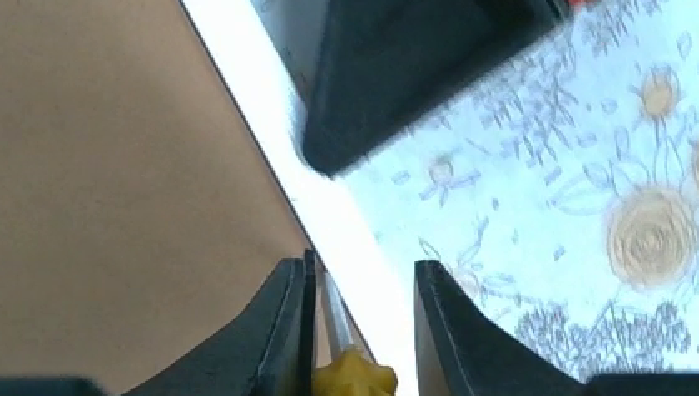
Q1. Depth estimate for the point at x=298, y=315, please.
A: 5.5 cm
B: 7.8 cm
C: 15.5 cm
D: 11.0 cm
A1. D: 11.0 cm

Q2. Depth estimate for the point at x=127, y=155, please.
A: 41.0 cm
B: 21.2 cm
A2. B: 21.2 cm

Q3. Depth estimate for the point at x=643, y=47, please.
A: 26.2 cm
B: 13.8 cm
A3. A: 26.2 cm

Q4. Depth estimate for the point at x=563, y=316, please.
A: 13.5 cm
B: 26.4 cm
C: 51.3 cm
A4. B: 26.4 cm

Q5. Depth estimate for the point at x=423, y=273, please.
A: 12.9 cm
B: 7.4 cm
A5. A: 12.9 cm

